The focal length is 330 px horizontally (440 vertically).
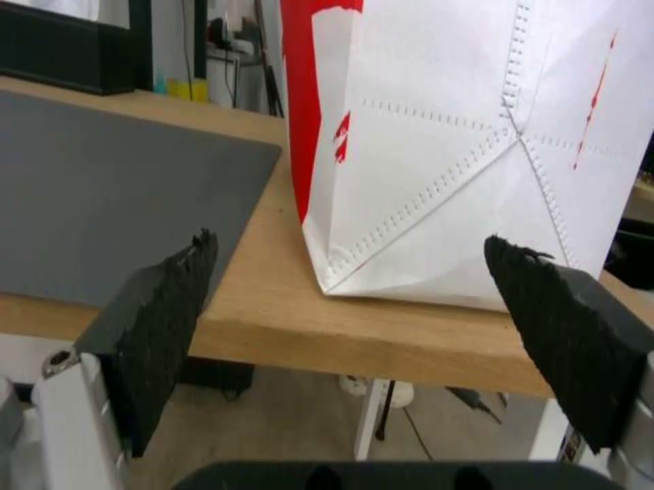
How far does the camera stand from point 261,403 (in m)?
1.153

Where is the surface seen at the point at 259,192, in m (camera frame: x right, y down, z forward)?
(-0.074, -0.042, 0.353)

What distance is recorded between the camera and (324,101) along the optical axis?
20.2 centimetres

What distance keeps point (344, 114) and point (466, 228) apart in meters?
0.090

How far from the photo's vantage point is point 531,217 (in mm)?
202

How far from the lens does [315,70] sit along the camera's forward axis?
20.7cm

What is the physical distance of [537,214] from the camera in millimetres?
202

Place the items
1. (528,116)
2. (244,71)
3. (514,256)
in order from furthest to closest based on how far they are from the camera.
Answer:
(244,71) > (528,116) > (514,256)

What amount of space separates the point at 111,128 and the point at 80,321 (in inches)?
13.50

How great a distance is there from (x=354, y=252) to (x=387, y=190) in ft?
0.113

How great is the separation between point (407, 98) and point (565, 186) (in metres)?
0.106

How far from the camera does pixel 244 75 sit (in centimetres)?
201.8

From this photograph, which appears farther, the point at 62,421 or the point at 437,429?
the point at 437,429

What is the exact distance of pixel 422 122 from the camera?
0.189 m

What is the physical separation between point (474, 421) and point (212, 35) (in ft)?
6.307

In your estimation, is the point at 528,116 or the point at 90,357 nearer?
the point at 90,357

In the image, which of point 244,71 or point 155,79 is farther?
point 244,71

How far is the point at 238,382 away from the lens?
1.164 meters

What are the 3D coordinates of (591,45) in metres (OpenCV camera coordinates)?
(0.145, -0.083, 0.181)

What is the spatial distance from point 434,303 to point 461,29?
0.126 metres

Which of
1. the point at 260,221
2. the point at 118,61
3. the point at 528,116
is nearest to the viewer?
the point at 528,116

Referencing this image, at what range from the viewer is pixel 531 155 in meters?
0.193

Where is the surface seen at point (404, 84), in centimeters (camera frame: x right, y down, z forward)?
(4.3, -6.8, 18.5)
